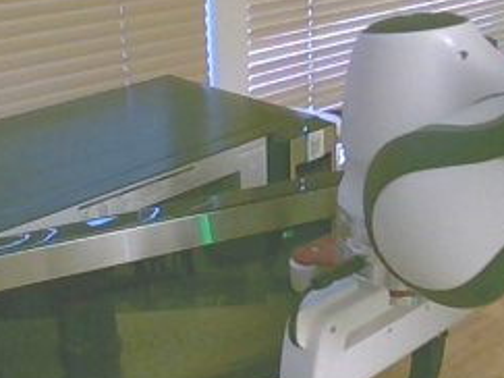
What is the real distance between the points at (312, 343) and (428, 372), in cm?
16.4
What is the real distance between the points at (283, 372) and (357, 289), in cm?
7.7
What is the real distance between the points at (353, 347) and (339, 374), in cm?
2.1
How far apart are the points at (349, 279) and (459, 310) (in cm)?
13.5
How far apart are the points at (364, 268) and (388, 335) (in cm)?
6.2
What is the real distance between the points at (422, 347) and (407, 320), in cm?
6.8
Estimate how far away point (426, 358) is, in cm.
66.8
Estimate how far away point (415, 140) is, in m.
0.431
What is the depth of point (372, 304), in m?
0.570
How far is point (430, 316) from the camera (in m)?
0.632
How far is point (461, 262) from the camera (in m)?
0.418
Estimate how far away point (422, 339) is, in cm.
63.3
